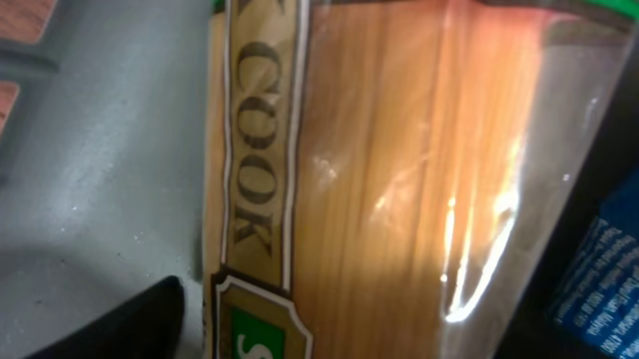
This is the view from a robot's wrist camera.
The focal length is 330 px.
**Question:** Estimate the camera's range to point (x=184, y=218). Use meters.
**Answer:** 0.101 meters

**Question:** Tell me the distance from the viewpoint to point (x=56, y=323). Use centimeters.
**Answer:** 11.3 centimeters

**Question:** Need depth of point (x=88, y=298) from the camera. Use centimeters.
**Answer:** 11.0 centimeters

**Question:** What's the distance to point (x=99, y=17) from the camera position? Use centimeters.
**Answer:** 7.9 centimeters

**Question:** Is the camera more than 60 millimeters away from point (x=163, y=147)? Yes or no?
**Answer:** Yes

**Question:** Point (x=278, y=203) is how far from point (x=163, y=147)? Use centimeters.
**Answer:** 5.9 centimeters

